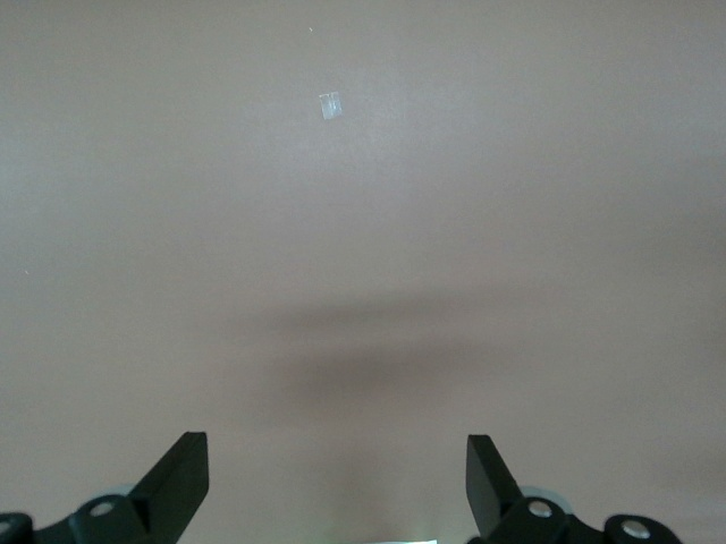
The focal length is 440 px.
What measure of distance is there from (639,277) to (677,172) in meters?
0.14

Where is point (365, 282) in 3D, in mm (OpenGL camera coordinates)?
(-1, -8, -597)

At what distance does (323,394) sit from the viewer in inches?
24.79

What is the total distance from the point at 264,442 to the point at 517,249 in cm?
45.4

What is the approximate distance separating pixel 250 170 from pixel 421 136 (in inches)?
8.89

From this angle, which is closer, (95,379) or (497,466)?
(497,466)

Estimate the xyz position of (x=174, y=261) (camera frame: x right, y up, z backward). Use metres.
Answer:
(-0.262, 0.021, -0.597)

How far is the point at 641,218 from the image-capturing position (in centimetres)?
57.4

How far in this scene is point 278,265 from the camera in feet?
1.95

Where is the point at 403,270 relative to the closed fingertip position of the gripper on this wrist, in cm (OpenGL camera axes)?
(6.0, 7.1, -42.9)

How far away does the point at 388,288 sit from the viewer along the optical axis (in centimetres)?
59.8

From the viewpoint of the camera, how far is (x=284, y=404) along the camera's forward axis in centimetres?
63.4

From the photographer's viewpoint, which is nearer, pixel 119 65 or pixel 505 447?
pixel 119 65

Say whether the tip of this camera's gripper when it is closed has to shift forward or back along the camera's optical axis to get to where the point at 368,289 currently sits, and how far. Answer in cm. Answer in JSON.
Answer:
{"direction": "forward", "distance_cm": 43.5}

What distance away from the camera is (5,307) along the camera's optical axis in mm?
614

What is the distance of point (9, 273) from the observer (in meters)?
0.60

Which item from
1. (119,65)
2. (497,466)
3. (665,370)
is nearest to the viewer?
(497,466)

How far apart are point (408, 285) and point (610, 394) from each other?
0.33 m

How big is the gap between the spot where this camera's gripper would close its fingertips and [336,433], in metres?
0.51

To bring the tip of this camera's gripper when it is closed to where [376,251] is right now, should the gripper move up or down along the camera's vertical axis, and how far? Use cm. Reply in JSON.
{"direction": "up", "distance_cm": 9.7}

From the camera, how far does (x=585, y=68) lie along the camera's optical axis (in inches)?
21.28

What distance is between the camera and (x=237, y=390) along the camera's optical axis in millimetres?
631

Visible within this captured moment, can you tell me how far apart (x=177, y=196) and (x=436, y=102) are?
358 millimetres

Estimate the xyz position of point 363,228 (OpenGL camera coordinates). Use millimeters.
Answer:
(-4, 64, -584)

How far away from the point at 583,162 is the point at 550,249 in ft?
0.39

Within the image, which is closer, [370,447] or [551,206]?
[551,206]

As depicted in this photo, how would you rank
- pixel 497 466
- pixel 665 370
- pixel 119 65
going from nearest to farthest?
pixel 497 466
pixel 119 65
pixel 665 370
